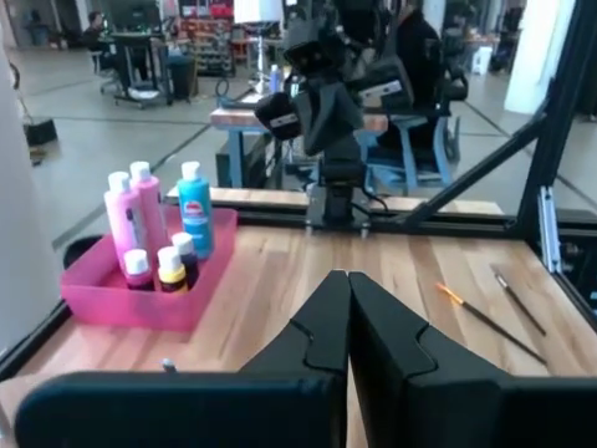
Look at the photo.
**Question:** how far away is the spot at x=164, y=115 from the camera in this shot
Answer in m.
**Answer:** Estimated at 5.258 m.

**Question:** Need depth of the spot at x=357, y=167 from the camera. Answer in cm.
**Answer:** About 74.5 cm from the camera.

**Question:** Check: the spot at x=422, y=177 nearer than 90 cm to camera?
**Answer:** no

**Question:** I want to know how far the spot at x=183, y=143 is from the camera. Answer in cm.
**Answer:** Close to 424.2 cm.

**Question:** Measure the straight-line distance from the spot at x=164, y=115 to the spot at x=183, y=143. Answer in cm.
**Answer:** I get 127.9 cm.

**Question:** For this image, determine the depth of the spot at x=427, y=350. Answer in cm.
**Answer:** That's 6.4 cm.

